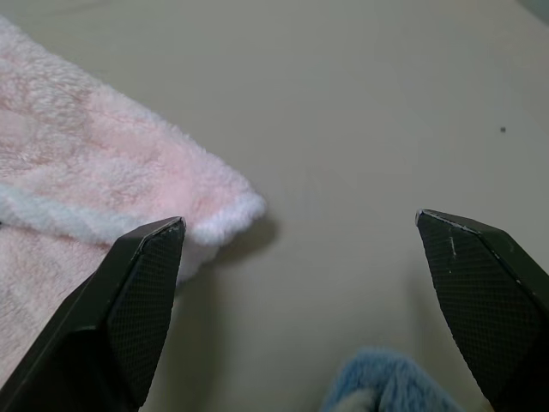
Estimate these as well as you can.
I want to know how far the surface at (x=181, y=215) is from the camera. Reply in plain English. The surface at (x=181, y=215) sits about 105 millimetres away.
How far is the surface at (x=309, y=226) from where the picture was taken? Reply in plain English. Approximately 136 millimetres.
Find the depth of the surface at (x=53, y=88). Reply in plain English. Estimated at 115 millimetres.
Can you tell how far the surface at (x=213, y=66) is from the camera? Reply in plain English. 163 millimetres or so.
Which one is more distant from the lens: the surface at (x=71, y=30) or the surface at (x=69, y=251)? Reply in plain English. Looks like the surface at (x=71, y=30).
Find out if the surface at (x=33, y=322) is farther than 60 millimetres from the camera Yes
